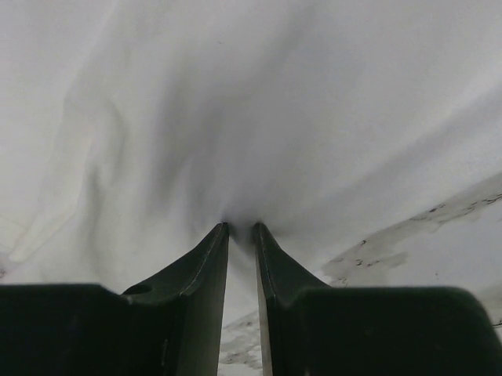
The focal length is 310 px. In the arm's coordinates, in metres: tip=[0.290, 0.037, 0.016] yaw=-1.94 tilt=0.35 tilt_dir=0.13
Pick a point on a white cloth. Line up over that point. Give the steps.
White cloth: pixel (325, 121)
Where the gripper would land: (241, 226)
Error right in the picture ≈ 0.034 m
Error up in the picture ≈ 0.056 m
Picture right, in the arm's axes = (cos(yaw), sin(yaw)) = (cos(-1.94), sin(-1.94)) = (-0.361, -0.933)
Picture up, in the arm's axes = (-sin(yaw), cos(yaw)) = (0.933, -0.361)
Move = error right × picture right + error up × picture up = 0.034 × (-0.361, -0.933) + 0.056 × (0.933, -0.361) = (0.040, -0.052) m
Goal = tip + move = (0.290, 0.037) + (0.040, -0.052) = (0.330, -0.015) m
Distance to move = √(0.040² + (-0.052)²) = 0.066 m
Lined up before moving (within 0.02 m)? 0.066 ≥ 0.02, so no
